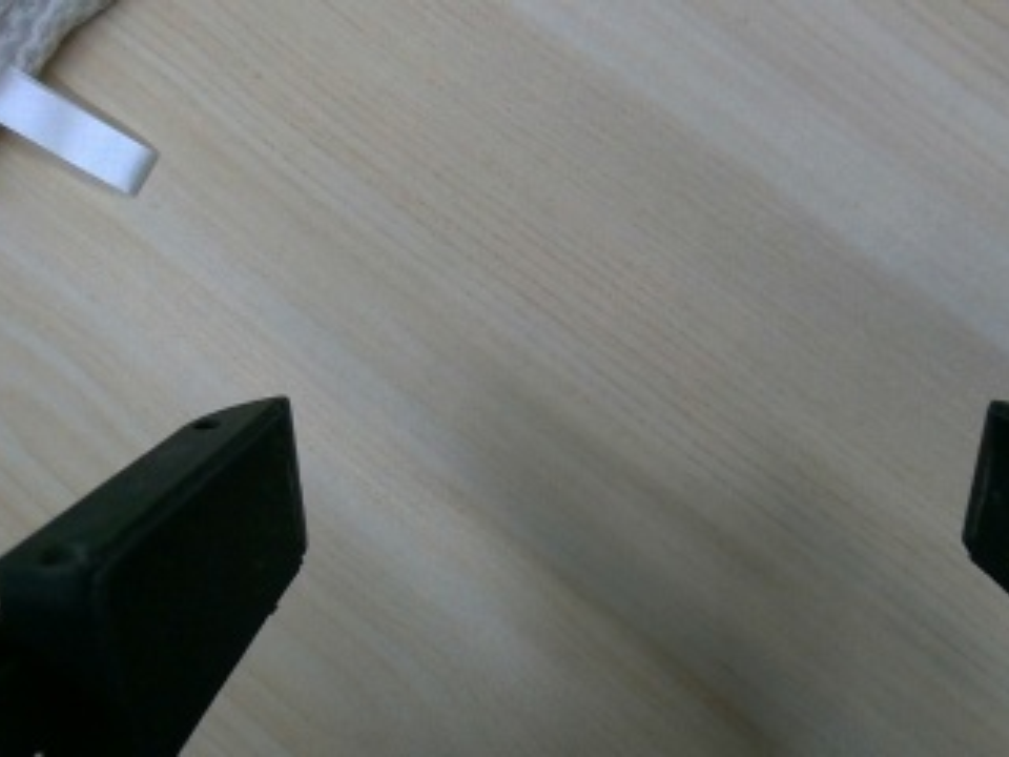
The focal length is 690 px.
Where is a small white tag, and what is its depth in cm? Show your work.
Location: (23, 102)
Opposite edges: (57, 154), (84, 108)
Apparent size = sqrt((84 - 57)**2 + (154 - 108)**2) = 53 px
True size ~ 1.1 cm
Depth = focal length * true size / apparent size = 690 * 1.1 / 53 = 14.3 cm
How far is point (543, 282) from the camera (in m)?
0.132
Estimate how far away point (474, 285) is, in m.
0.133
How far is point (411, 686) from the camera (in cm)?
13.3
